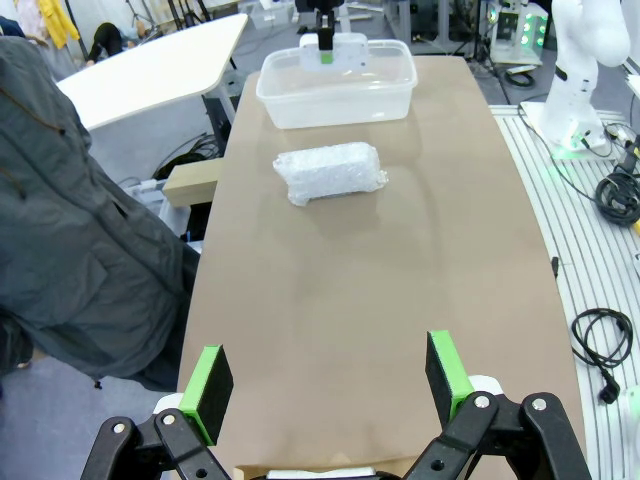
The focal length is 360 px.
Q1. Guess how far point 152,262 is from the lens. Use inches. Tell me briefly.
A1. Estimated at 25 in.

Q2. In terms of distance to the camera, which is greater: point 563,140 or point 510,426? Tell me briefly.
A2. Point 563,140, I'd say.

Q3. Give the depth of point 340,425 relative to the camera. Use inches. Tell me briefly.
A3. That's 17 in.

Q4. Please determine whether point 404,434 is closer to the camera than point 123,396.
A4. Yep

